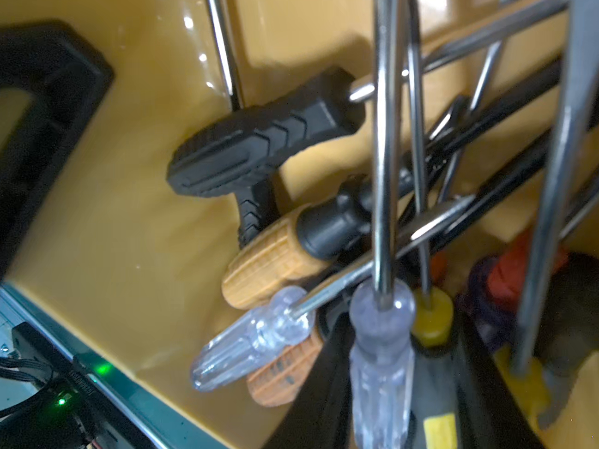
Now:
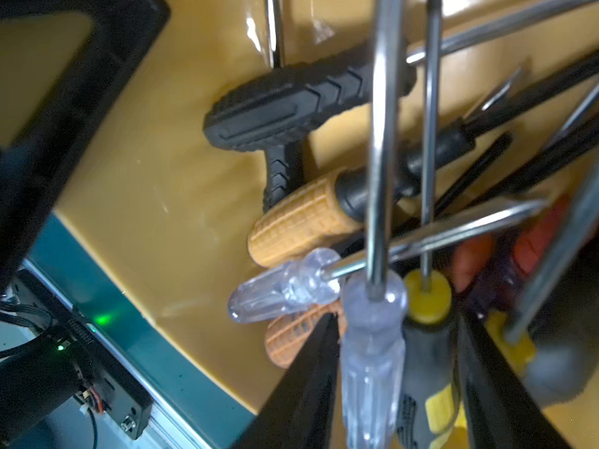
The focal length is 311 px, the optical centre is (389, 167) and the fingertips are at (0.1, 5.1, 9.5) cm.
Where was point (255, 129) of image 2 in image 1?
[213, 177]
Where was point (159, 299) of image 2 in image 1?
[137, 353]
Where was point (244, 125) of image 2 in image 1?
[202, 173]
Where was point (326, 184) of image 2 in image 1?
[288, 225]
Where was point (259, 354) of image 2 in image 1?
[244, 397]
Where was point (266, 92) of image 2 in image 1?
[219, 140]
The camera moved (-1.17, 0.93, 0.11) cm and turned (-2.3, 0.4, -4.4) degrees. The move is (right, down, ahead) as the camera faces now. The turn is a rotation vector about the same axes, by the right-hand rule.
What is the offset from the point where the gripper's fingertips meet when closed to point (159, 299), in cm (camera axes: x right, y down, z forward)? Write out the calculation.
Same point in image 1: (137, 353)
Lens distortion: small
Without the rotation = (137, 353) rotated by (2.3, -0.4, 4.4) degrees = (126, 318)
Disparity in x = 126 − 159 = -33 px
Pixels from centre = 126 − 389 = -263 px
Depth = (focal length × move right − pixels from centre × move ahead) ÷ disparity = (311 × (-1.17) − (-263) × 0.11) ÷ (-33) = (-363.87 − (-28.93)) ÷ (-33) = -334.94 ÷ (-33) = 10.1 cm
Right of the camera ≈ -7.5 cm
Down from the camera ≈ 4.1 cm
From the fingertips = (right, down, depth) − fingertips = (-7.5, 4.1, 10.1) − (0.1, 5.1, 9.5) = (-7.6, -1.0, 0.6) cm
Between the fingers? no
